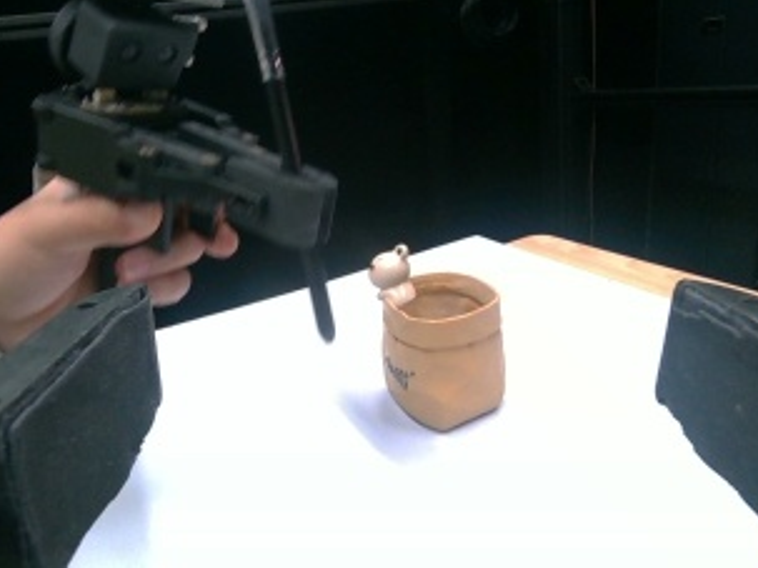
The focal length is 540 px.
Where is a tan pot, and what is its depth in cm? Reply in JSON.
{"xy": [441, 349], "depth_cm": 31.3}
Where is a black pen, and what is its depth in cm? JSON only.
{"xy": [281, 106], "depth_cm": 19.8}
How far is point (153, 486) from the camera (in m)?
0.32
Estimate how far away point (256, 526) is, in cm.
28.0
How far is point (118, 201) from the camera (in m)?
0.22
